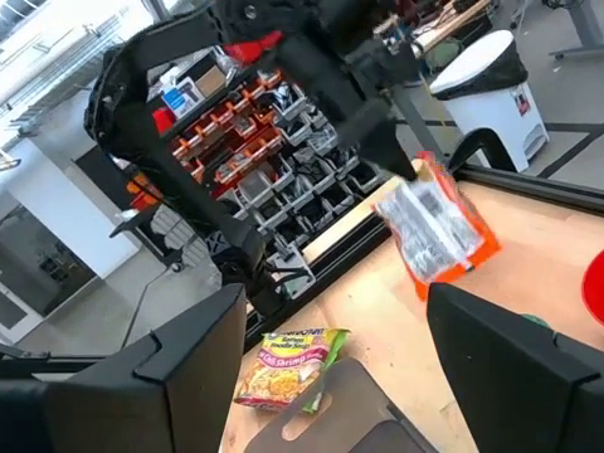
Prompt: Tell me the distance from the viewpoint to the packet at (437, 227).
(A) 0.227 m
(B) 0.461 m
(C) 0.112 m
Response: B

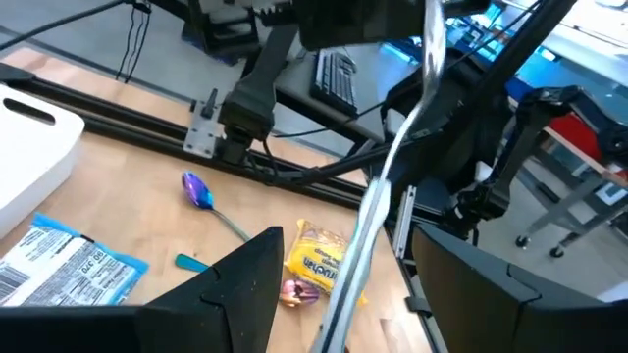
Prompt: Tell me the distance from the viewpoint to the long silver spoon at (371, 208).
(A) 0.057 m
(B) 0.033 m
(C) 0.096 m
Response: C

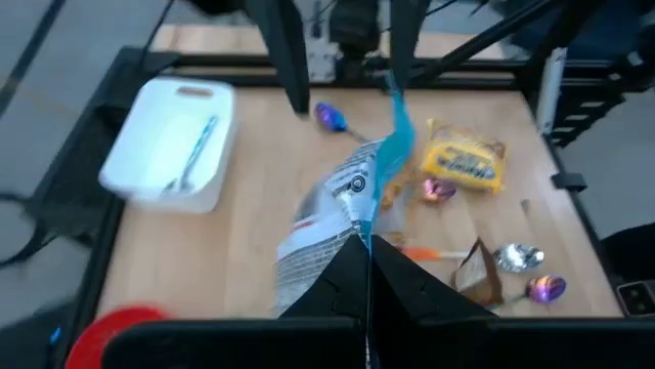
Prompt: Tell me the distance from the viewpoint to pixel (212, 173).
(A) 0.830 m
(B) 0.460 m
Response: B

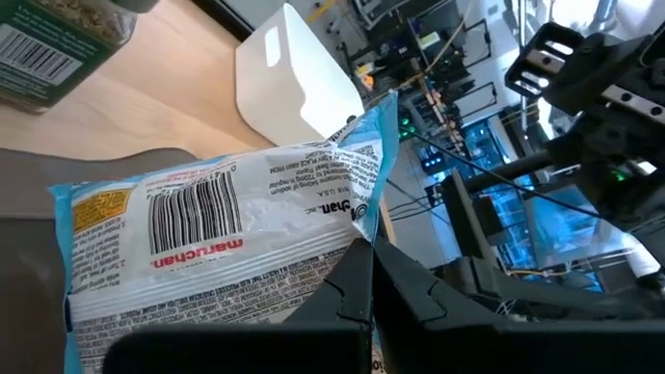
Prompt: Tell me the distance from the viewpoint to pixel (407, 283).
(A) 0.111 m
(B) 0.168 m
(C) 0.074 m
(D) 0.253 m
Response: C

